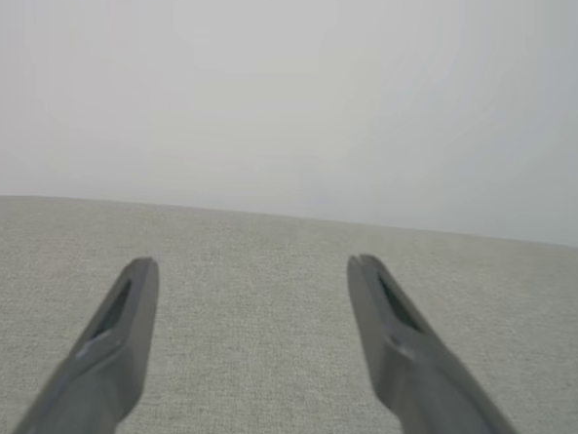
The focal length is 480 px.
Let me know the depth of the spot at pixel (557, 204). -> 81.8 centimeters
Let me know the depth of the spot at pixel (315, 297). -> 38.9 centimeters
Let me know the depth of the spot at pixel (475, 280). -> 45.6 centimeters
Let me know the depth of the spot at pixel (470, 417). -> 6.8 centimeters
Let me know the depth of the spot at pixel (454, 205). -> 80.0 centimeters
Let me know the depth of the spot at pixel (380, 115). -> 71.7 centimeters
